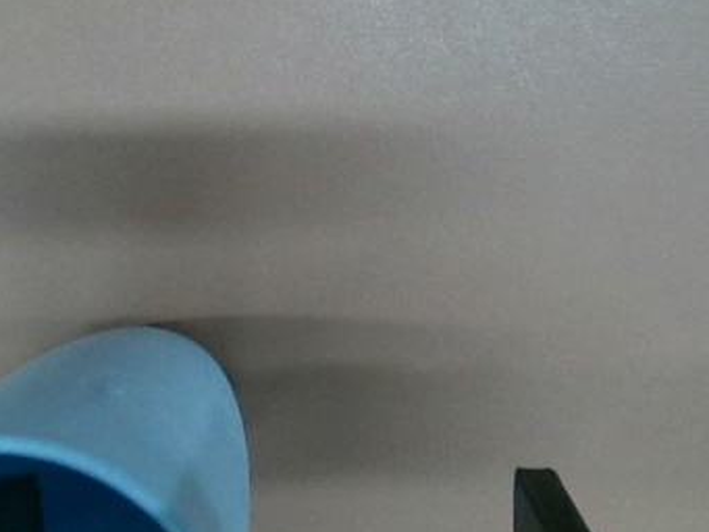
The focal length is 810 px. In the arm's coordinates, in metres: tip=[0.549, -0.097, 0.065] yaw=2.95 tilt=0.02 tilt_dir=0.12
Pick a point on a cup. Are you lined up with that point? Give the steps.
Cup: at (109, 420)
Where the gripper would land: (296, 370)
Error right in the image ≈ -0.032 m
Error up in the image ≈ 0.017 m (measured parallel to the ground, though from here the point appears below the landing spot)
Image right, in the arm's axes = (cos(yaw), sin(yaw)) = (cos(2.95), sin(2.95)) = (-0.982, 0.190)
Image up, in the arm's axes = (-sin(yaw), cos(yaw)) = (-0.190, -0.982)
Move = error right * image right + error up * image up = -0.032 * (-0.982, 0.190) + 0.017 * (-0.190, -0.982) = (0.028, -0.023) m
Goal = tip + move = (0.549, -0.097) + (0.028, -0.023) = (0.577, -0.120) m
Length of the move = sqrt(0.028^2 + (-0.023)^2) = 0.036 m
Lined up (within 0.02 m)? 0.036 >= 0.02, so no
